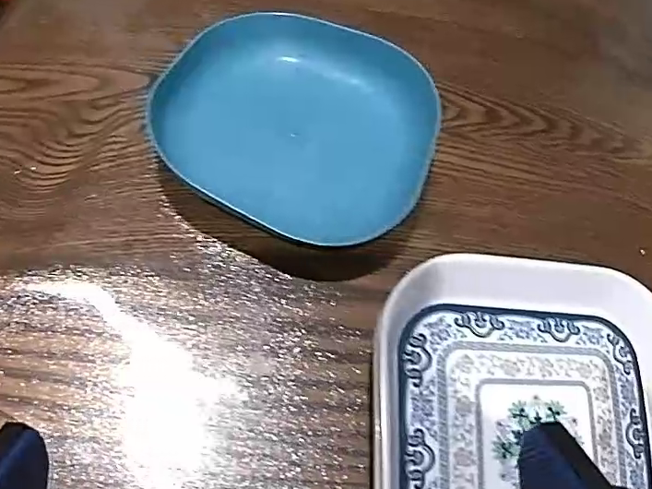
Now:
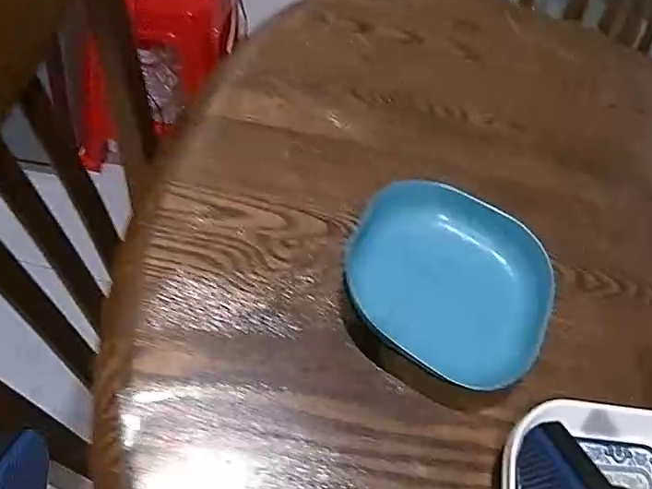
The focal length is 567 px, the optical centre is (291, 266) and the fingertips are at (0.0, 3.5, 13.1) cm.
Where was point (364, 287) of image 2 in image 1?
[177, 140]
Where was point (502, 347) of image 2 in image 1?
[374, 194]
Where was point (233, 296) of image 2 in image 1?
[31, 172]
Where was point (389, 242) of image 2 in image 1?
[221, 86]
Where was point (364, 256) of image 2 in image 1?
[178, 103]
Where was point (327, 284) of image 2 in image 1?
[142, 143]
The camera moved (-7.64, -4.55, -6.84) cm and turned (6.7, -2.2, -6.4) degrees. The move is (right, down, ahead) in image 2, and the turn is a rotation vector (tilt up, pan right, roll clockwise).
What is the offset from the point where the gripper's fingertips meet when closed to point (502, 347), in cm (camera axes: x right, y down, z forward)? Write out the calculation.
In image 1: (374, 194)
Lens distortion: too large to triangulate
Depth ≈ 32.1 cm
Right of the camera ≈ 12.6 cm
Down from the camera ≈ 4.9 cm
From the fingertips = (right, down, depth) - fingertips = (12.6, 4.9, 32.1) - (0.0, 3.5, 13.1) = (12.6, 1.4, 19.0) cm
Would closing now pinch that exact spot? no
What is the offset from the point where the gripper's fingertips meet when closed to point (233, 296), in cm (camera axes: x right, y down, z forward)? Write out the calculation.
In image 1: (31, 172)
Lens distortion: too large to triangulate
Depth ≈ 32.2 cm
Right of the camera = (x - centre x) · depth / focal length = (233 - 291) · 32.2 / 567 = -3.3 cm
Down from the camera = (y - centre y) · depth / focal length = (296 - 266) · 32.2 / 567 = 1.7 cm
From the fingertips = (right, down, depth) - fingertips = (-3.3, 1.7, 32.2) - (0.0, 3.5, 13.1) = (-3.3, -1.8, 19.1) cm
Would closing now pinch that exact spot? no
